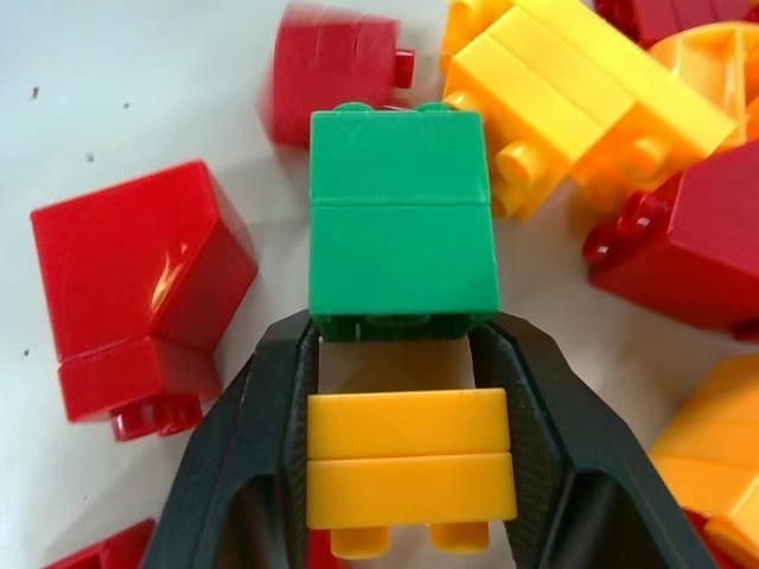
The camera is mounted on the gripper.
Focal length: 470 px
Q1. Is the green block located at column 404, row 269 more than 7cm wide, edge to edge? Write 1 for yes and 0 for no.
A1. 0

